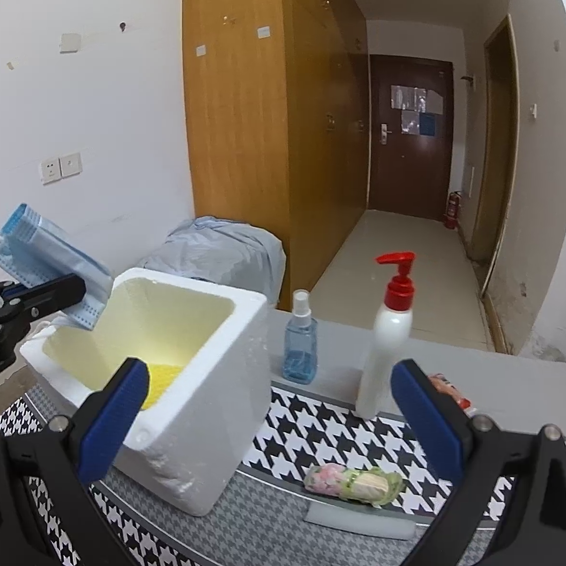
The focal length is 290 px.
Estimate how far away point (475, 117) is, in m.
2.055
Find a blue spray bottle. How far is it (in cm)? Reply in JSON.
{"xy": [299, 368], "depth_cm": 35.9}
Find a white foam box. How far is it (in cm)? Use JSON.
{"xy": [185, 446], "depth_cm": 16.4}
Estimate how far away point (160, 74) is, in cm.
111.3
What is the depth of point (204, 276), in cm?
112.9
